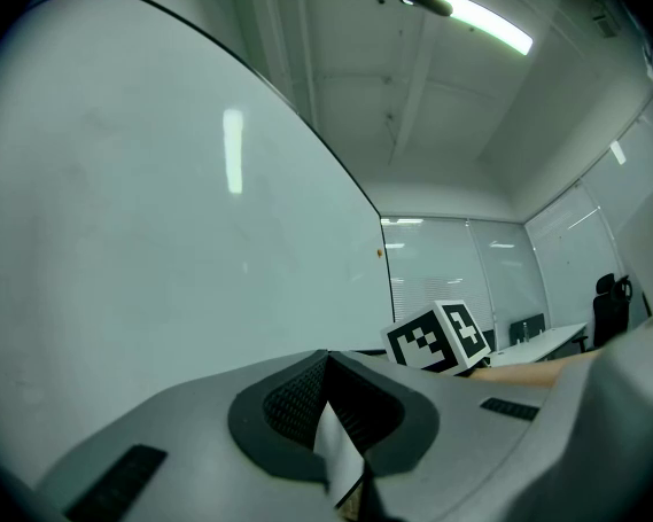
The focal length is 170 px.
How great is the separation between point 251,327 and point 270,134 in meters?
0.316

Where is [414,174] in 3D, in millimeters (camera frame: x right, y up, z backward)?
(1214, 1195, -2116)

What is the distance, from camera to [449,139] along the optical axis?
6.608 ft

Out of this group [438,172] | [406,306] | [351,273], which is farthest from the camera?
[438,172]

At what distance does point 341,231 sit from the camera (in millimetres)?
413

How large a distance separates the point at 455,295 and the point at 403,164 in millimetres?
1860

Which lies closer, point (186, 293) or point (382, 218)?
point (186, 293)

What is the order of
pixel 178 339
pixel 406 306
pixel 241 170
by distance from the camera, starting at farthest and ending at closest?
pixel 406 306 > pixel 241 170 > pixel 178 339

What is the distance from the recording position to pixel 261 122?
251 millimetres

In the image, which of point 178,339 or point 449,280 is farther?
point 449,280

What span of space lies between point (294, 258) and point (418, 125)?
286.2cm

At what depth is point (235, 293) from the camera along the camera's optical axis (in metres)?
0.168

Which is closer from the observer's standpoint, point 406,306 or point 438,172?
point 406,306

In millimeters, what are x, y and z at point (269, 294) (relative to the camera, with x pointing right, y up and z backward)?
(-71, -41, -204)

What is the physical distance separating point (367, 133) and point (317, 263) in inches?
103.32

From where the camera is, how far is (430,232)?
1.885 meters

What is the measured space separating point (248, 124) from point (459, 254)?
231.2 cm

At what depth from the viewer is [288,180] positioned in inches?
11.19

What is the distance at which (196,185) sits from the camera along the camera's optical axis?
0.151 meters

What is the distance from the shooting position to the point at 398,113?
69.29 inches

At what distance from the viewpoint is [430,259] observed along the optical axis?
178.8 centimetres

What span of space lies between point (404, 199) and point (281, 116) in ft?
6.751

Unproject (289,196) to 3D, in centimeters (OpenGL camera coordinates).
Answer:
(-6.1, 10.8, -27.8)
